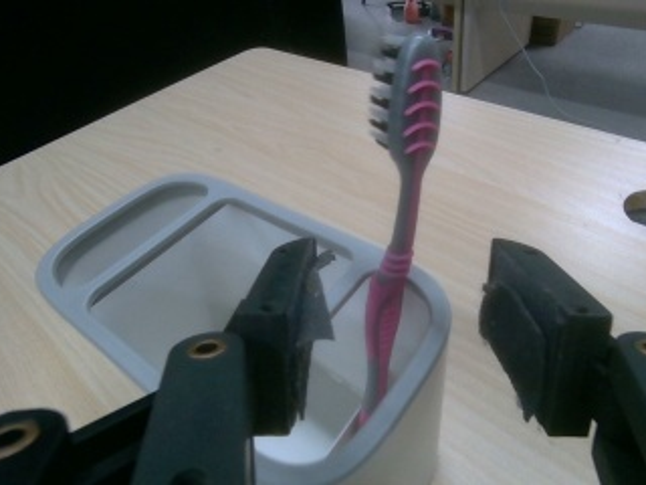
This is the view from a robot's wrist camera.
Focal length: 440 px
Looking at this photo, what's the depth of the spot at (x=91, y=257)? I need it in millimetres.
183 millimetres
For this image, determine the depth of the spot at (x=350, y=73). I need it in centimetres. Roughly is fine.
52 centimetres
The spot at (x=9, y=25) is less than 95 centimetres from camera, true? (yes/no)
Yes
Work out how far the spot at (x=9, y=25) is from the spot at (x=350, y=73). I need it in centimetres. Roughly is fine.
54 centimetres
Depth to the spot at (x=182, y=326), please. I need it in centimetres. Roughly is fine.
22 centimetres
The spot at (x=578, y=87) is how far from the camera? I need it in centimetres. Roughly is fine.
156 centimetres
